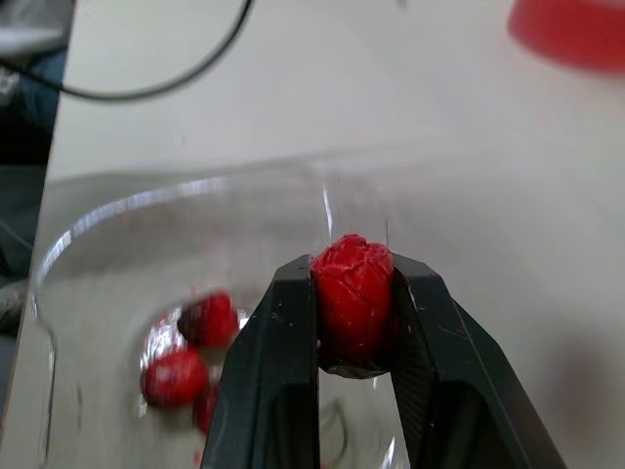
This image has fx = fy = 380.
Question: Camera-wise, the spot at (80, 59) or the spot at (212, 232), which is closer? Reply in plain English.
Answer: Checking the spot at (80, 59) against the spot at (212, 232), the one with less depth is the spot at (212, 232).

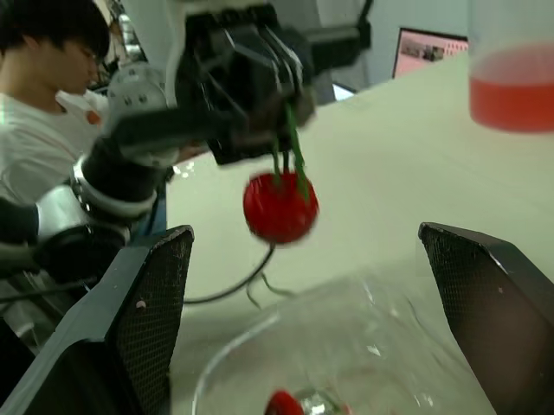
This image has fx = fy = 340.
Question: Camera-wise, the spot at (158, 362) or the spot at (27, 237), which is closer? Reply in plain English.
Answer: Checking the spot at (158, 362) against the spot at (27, 237), the one with less depth is the spot at (158, 362).

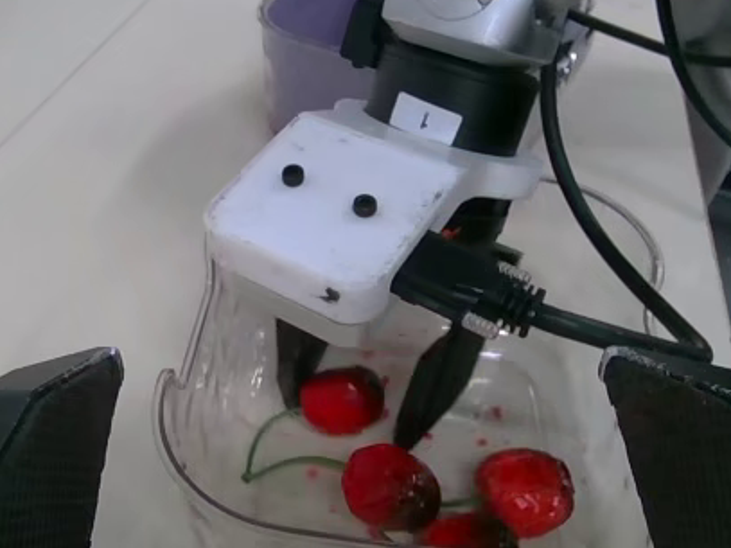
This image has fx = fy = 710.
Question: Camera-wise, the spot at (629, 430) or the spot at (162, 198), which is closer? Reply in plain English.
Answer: Checking the spot at (629, 430) against the spot at (162, 198), the one with less depth is the spot at (629, 430).

